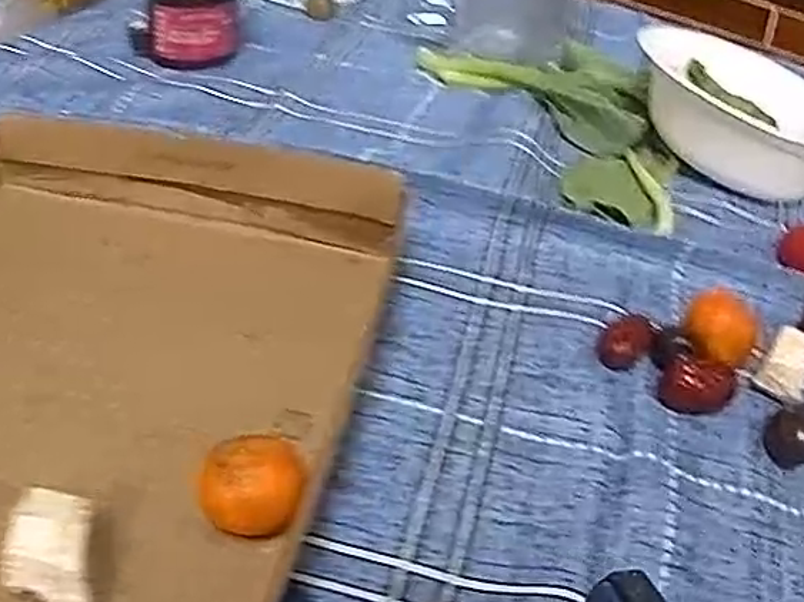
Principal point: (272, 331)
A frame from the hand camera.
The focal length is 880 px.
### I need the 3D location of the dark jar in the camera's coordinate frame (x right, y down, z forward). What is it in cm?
-5.2, -19.6, 51.9

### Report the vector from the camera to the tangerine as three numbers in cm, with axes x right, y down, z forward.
-0.7, 4.3, 25.1

